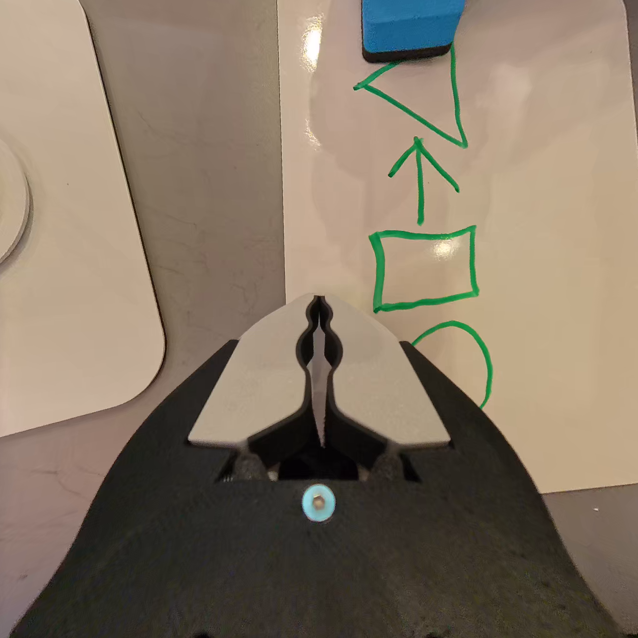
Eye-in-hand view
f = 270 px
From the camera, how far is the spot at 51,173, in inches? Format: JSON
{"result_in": 5.2}
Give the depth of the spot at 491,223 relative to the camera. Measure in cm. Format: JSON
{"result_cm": 16.0}
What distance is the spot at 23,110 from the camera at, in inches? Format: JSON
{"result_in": 5.2}
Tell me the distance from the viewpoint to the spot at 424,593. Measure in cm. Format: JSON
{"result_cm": 3.9}
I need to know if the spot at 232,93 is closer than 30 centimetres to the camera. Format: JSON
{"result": true}
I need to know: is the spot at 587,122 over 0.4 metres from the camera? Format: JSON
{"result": false}
